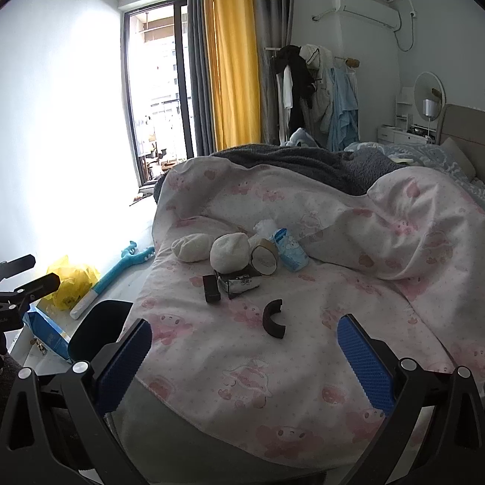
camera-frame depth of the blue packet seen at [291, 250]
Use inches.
15.3 in.

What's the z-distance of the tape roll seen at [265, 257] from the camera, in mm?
358 mm.

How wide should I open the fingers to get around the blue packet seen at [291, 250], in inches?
3.0 in.

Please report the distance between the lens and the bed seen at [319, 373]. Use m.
0.209 m.

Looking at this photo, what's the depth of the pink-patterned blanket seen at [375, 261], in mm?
340 mm.

